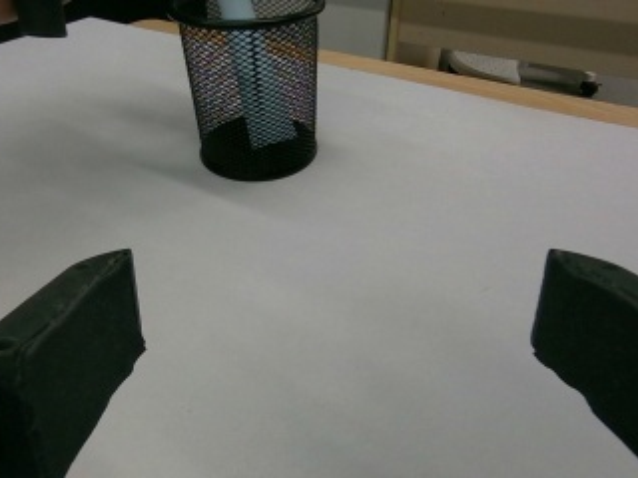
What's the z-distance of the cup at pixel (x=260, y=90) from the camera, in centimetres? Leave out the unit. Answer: 24.3
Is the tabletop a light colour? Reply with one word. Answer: Yes
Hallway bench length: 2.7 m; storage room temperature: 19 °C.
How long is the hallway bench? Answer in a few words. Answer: 2.7 m
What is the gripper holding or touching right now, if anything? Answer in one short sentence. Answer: The gripper isn't holding or touching anything.
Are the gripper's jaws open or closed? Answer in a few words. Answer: They are wide open.
